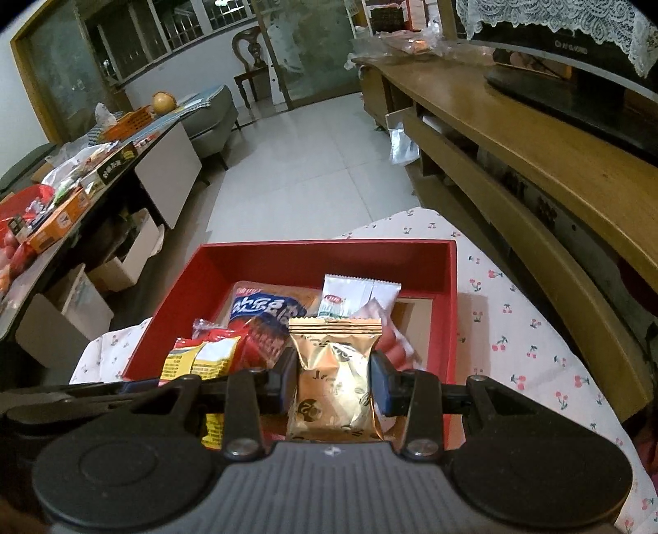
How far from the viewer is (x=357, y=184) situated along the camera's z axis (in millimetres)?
1080

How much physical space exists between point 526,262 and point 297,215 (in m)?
0.827

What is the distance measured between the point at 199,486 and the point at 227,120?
6.467 feet

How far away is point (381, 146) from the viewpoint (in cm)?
126.4

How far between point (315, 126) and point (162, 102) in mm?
968

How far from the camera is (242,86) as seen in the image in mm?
2764

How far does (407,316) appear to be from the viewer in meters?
0.303

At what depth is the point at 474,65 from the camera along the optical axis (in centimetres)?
61.0

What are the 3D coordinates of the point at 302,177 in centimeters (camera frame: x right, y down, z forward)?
(-12.5, -45.6, 122.8)

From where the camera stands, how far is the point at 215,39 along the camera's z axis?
97.92 inches

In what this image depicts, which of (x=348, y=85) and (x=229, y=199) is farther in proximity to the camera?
(x=348, y=85)

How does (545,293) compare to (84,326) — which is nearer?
(545,293)

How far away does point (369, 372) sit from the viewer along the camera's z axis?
0.465ft

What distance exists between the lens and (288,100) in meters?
2.226

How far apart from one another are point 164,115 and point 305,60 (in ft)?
4.391

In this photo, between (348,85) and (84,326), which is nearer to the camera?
(84,326)

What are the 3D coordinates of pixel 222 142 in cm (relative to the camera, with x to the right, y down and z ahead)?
(-60.3, -79.3, 147.9)

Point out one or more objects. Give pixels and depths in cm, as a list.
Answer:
- gold foil packet [335,382]: 14.0 cm
